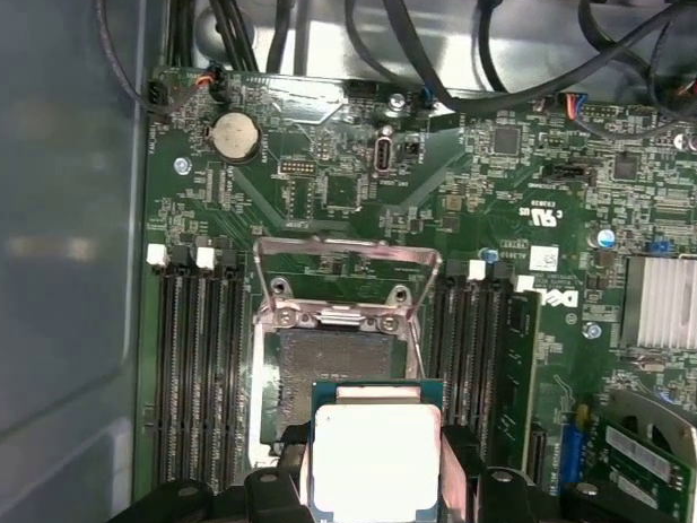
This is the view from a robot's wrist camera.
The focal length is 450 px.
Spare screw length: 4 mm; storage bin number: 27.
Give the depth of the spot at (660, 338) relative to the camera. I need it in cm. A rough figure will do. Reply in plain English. It's about 20 centimetres away.
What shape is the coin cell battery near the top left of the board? The battery is round.
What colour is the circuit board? Mostly green.
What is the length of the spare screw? The spare screw is 4 mm long.
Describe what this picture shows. A gripper holds a processor in front of an open socket on a Dell motherboard, with memory slots on both sides and black cables along the top.
